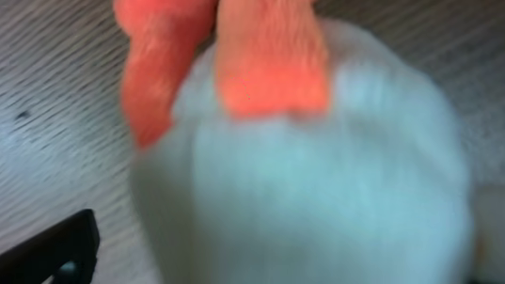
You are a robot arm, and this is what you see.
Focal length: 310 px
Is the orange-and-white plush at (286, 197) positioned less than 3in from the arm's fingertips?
Yes

